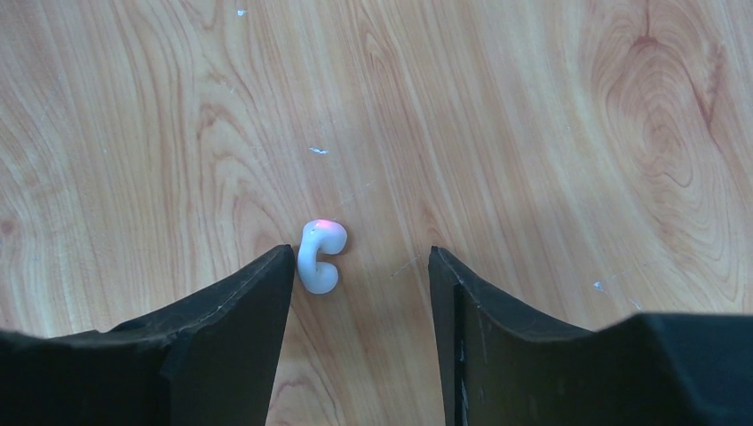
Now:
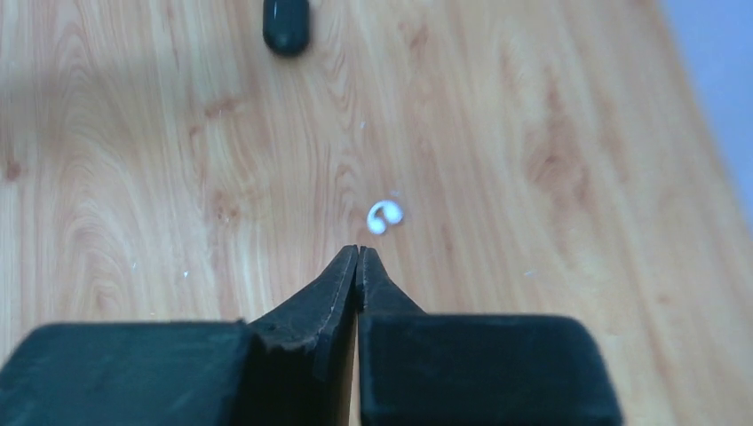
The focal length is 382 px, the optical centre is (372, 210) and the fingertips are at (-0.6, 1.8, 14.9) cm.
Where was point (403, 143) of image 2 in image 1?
[331, 41]
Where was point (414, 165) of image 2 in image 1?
[357, 87]
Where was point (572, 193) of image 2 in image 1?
[689, 111]
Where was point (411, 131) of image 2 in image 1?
[344, 15]
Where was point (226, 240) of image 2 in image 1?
[1, 281]
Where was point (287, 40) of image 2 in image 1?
out of view
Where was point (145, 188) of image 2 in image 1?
out of view
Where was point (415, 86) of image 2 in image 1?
out of view
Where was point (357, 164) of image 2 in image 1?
[238, 99]
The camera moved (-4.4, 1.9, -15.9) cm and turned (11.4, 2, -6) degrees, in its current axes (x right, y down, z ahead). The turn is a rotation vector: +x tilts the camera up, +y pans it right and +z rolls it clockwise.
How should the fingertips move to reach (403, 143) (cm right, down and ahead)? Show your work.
Match in image 1: (331, 41)
Lens distortion: small
With the camera's turn undone = (331, 41) rotated by (-11.4, -2, 6) degrees = (334, 121)
Shift in x = 334 − 403 = -69 px
Pixels from centre = 334 − 372 = -38 px
Depth = (focal length × move right − pixels from centre × move ahead) ÷ shift = (382 × (-4.4) − (-38) × (-15.9)) ÷ (-69) = (-1680.8 − 604.2) ÷ (-69) = -2285 ÷ (-69) = 33.1 cm
Right of the camera = (x − centre x) × depth ÷ focal length = (403 − 372) × 33.1 ÷ 382 = 2.7 cm
Down from the camera = (y − centre y) × depth ÷ focal length = (143 − 210) × 33.1 ÷ 382 = -5.8 cm
Offset = (right, down, depth) − fingertips = (2.7, -5.8, 33.1) − (-0.6, 1.8, 14.9) = (3.3, -7.6, 18.2) cm
Between the fingers? no
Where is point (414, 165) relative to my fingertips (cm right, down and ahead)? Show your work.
Match in image 1: (357, 87)
Lens distortion: small
With the camera's turn undone = (357, 87) rotated by (-11.4, -2, 6) degrees = (353, 165)
Shift in x = 353 − 414 = -61 px
Pixels from centre = 353 − 372 = -19 px
Depth = (focal length × move right − pixels from centre × move ahead) ÷ shift = (382 × (-4.4) − (-19) × (-15.9)) ÷ (-61) = (-1680.8 − 302.1) ÷ (-61) = -1982.9 ÷ (-61) = 32.5 cm
Right of the camera = (x − centre x) × depth ÷ focal length = (414 − 372) × 32.5 ÷ 382 = 3.6 cm
Down from the camera = (y − centre y) × depth ÷ focal length = (165 − 210) × 32.5 ÷ 382 = -3.8 cm
Offset = (right, down, depth) − fingertips = (3.6, -3.8, 32.5) − (-0.6, 1.8, 14.9) = (4.2, -5.6, 17.6) cm
Between the fingers? no
